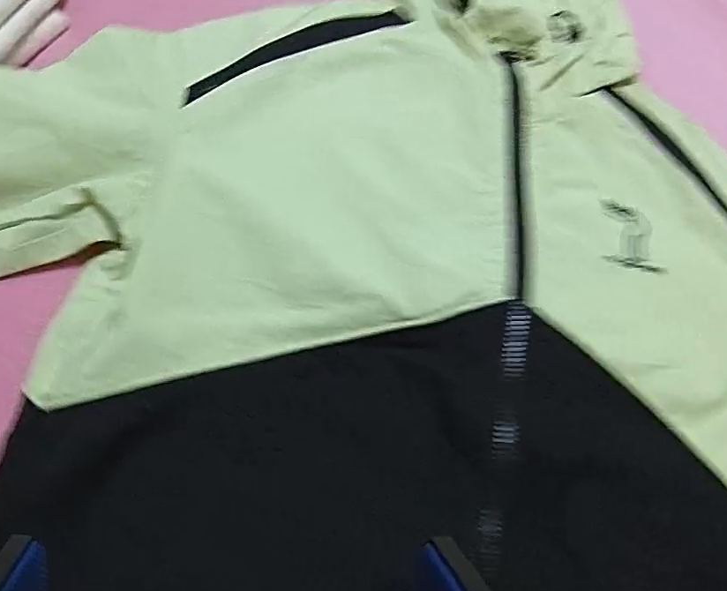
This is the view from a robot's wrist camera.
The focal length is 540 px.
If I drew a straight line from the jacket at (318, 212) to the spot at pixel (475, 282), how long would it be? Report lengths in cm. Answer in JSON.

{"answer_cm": 10.1}

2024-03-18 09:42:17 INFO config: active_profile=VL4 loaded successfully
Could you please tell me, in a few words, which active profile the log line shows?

The profile is VL4.

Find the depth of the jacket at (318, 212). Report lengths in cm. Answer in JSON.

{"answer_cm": 31.7}

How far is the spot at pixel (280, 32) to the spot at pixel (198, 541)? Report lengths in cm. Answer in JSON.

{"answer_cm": 36.2}

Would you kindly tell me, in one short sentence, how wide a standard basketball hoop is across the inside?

A standard basketball hoop is 18 inches (about 46 cm) across.

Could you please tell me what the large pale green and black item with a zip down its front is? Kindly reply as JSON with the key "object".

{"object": "jacket"}

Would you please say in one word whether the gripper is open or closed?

Open

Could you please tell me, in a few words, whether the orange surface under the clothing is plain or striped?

It's pink, not orange, and plain.

